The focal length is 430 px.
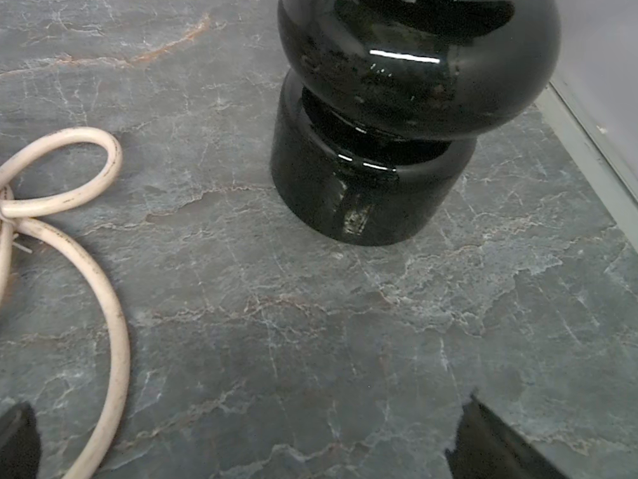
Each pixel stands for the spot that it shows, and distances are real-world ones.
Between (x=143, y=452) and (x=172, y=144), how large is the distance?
142mm

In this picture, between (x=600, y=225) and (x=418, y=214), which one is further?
(x=600, y=225)

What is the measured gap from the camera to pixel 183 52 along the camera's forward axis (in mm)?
269

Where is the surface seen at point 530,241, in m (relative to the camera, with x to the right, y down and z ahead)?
(0.103, -0.001, 0.240)

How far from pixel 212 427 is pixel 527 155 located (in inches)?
8.94

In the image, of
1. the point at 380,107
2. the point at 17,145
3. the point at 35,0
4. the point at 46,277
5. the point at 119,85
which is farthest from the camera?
the point at 35,0

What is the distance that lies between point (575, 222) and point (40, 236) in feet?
0.88

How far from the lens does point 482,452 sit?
0.10 metres

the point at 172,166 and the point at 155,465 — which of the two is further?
the point at 172,166

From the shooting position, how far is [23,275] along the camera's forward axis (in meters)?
0.17

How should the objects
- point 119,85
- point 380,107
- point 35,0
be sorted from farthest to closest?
point 35,0
point 119,85
point 380,107

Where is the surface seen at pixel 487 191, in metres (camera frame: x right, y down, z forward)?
(0.089, -0.026, 0.253)

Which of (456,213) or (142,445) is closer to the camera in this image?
(142,445)

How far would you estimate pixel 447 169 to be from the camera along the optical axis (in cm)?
19.0

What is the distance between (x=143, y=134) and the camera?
8.82 inches

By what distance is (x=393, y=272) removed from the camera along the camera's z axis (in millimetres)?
212

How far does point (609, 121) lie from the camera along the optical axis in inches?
14.61

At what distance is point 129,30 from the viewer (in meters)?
0.27

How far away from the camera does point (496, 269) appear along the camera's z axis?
22.5 centimetres

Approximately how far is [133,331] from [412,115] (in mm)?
132

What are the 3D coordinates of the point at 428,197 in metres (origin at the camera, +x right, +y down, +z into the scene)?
(0.046, -0.018, 0.197)

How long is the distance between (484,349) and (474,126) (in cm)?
9.4

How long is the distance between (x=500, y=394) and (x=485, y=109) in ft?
0.35
